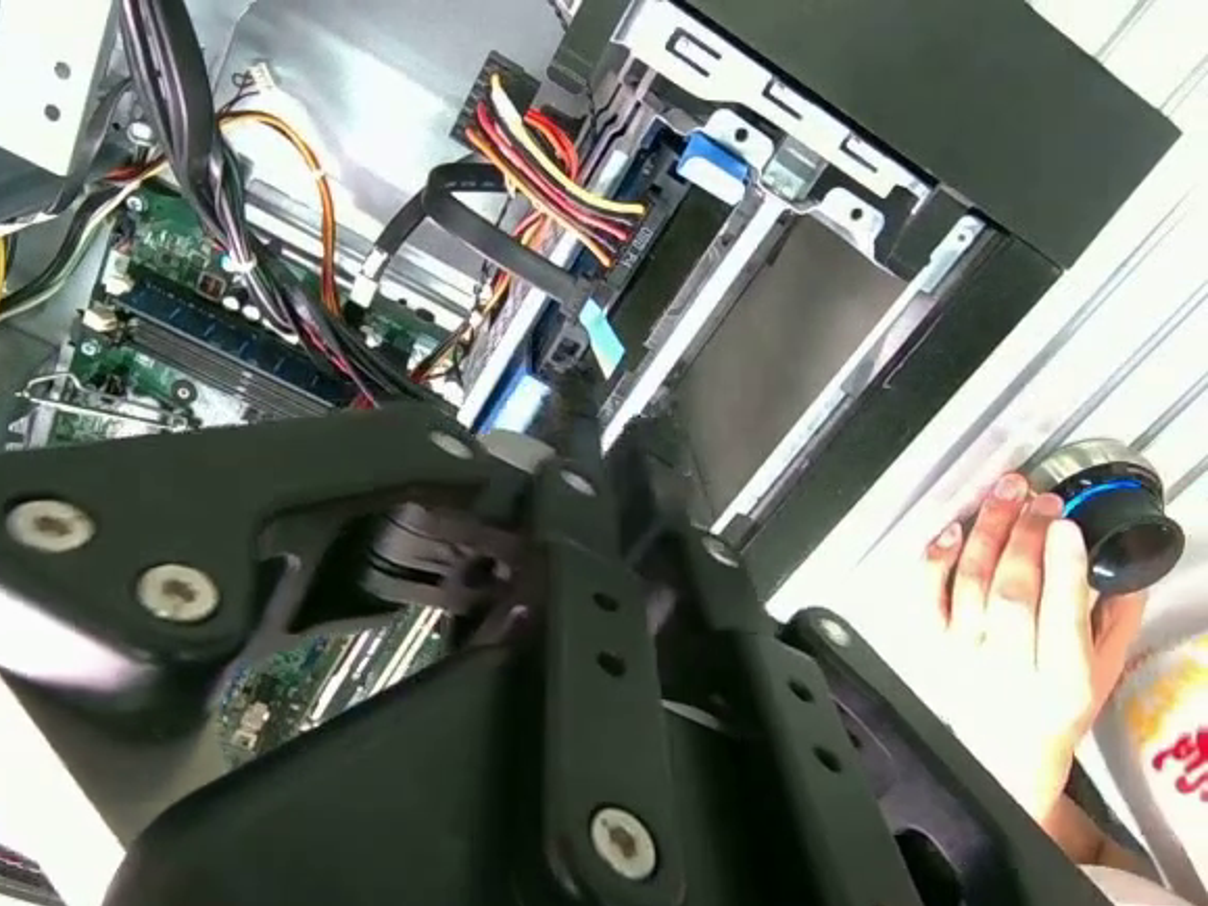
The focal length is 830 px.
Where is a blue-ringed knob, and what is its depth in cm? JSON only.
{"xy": [1115, 512], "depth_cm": 38.7}
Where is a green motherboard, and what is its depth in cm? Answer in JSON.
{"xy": [184, 345], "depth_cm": 34.0}
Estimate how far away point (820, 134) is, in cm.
18.5
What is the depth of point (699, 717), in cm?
9.5
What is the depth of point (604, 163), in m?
0.218
